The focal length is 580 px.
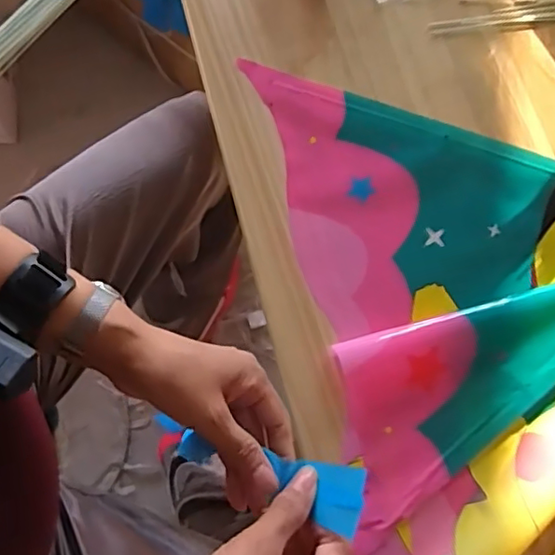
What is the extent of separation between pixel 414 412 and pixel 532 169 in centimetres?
27.4

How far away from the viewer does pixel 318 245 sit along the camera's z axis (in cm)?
58.2

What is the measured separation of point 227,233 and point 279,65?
0.736ft

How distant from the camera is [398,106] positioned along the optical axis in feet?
2.00

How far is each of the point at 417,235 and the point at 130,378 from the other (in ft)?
1.11

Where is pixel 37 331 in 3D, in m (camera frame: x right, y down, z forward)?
(-0.158, 0.036, 0.365)

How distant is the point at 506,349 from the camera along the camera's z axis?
59.2 cm

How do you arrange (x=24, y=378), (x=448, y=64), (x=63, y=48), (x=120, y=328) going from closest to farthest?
(x=24, y=378), (x=120, y=328), (x=448, y=64), (x=63, y=48)

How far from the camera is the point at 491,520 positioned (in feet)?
1.84

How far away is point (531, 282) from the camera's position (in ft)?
2.01

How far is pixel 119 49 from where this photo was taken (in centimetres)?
106.1

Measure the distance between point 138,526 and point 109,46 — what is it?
33.84 inches

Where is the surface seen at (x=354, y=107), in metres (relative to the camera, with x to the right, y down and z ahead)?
(0.076, -0.175, 0.602)

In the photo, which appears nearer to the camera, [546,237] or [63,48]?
[546,237]

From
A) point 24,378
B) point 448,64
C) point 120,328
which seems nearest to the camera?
point 24,378

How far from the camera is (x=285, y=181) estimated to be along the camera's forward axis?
57.5 centimetres

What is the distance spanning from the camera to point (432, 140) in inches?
24.00

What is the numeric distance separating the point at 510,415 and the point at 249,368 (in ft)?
0.99

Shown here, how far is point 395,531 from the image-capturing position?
0.56 meters

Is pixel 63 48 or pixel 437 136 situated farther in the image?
pixel 63 48

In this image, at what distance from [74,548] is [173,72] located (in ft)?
2.58

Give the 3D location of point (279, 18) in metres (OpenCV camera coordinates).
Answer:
(0.000, -0.275, 0.605)
